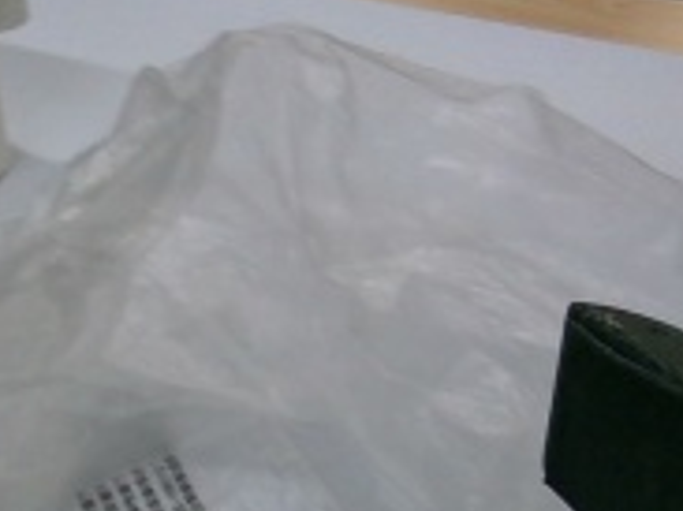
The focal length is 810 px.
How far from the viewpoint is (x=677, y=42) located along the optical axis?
1.378 feet

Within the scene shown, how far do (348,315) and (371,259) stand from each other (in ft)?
0.079

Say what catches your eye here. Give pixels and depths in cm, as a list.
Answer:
- bag (363,255): 25.9 cm

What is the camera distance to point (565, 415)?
0.339 ft

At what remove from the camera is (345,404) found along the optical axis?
0.722ft

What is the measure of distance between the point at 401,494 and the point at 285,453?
0.032 meters

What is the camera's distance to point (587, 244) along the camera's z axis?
270 mm

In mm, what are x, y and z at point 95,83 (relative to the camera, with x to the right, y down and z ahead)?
(-111, -77, 359)

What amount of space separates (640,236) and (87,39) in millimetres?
266

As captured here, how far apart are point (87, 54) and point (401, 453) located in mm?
262

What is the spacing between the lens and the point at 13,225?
0.275 metres

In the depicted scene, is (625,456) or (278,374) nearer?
(625,456)

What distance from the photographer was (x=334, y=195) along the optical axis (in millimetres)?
273

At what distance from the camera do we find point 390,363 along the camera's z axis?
23.2 cm

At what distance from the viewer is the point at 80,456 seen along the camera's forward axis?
0.667 feet

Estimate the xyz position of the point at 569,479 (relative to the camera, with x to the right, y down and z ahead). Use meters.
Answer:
(0.027, 0.028, 0.102)

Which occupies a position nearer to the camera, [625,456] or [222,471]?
[625,456]
